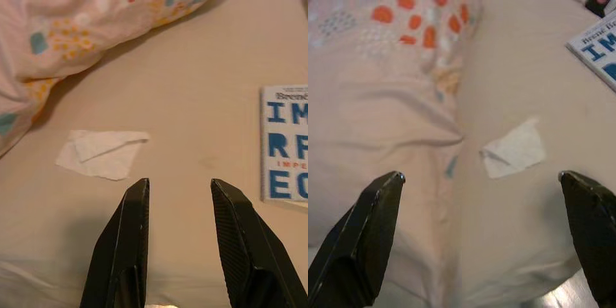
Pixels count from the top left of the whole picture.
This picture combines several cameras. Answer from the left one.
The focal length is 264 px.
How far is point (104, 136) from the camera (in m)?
0.360
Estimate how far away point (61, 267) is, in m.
0.302
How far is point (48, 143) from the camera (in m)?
0.357
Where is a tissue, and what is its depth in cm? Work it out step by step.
Pixel: (103, 152)
Endpoints: (58, 154), (136, 155)
Apparent size = √((136 − 58)² + (155 − 154)²) = 78 px
True size ≈ 10.3 cm
Depth = focal length × true size / apparent size = 264 × 10.3 / 78 = 34.9 cm
